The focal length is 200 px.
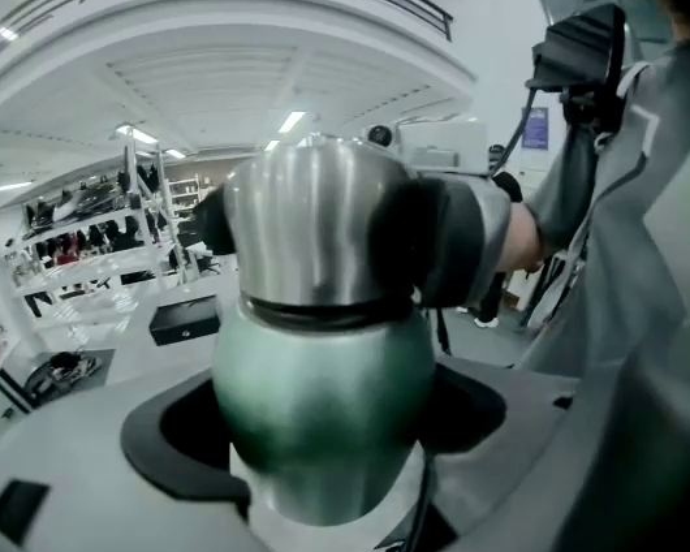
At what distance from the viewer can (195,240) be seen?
239.5 cm

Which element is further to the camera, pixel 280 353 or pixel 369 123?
pixel 369 123

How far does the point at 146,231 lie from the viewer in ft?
3.13

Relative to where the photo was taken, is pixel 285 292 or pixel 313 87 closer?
pixel 285 292

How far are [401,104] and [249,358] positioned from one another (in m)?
4.02

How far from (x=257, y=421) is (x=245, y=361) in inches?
1.15

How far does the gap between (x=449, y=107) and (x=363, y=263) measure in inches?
133.45

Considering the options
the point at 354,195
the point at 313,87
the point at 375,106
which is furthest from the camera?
the point at 375,106

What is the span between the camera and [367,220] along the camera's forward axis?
0.236ft

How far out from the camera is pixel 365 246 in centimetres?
7.4

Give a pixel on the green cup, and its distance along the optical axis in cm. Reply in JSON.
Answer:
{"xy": [317, 389], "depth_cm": 7.2}

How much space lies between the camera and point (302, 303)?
2.98 inches

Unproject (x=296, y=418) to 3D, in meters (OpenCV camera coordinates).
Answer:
(-0.019, 0.060, 0.071)

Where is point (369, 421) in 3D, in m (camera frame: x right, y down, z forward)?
(0.012, 0.062, 0.075)

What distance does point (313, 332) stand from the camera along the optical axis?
0.07 m

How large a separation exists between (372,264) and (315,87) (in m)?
3.46

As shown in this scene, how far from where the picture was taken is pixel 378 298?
0.08 metres

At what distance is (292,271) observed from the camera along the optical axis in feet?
0.24
